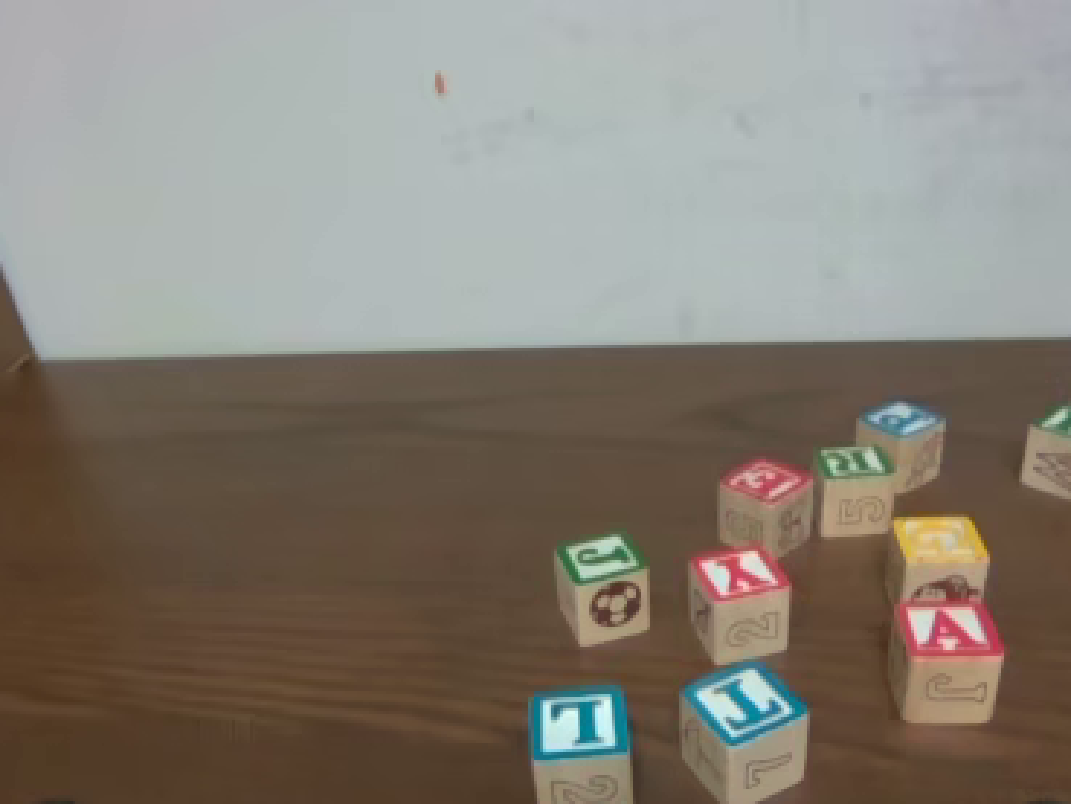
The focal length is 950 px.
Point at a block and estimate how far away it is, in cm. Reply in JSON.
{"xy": [744, 724], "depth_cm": 28.7}
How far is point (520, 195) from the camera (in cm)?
58.4
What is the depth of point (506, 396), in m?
0.574
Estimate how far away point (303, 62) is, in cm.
56.8
